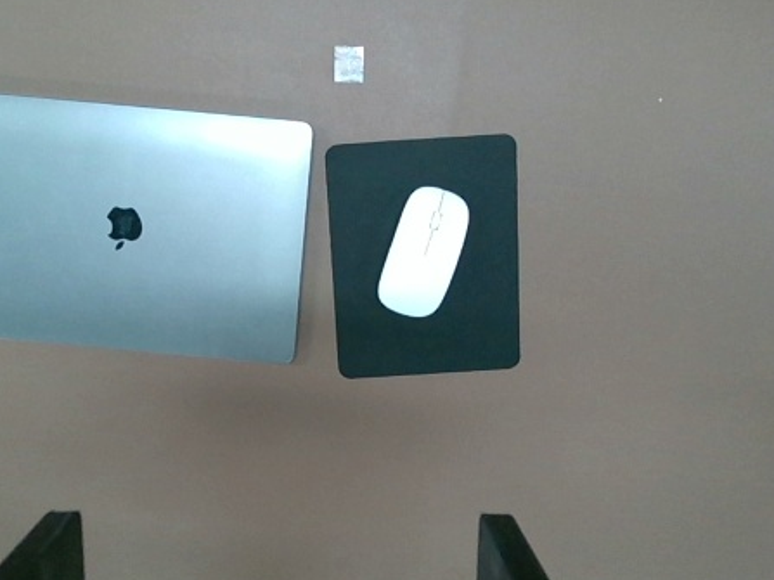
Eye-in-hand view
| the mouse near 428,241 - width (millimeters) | 61 |
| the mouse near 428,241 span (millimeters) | 113 |
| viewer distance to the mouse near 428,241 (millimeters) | 582 |
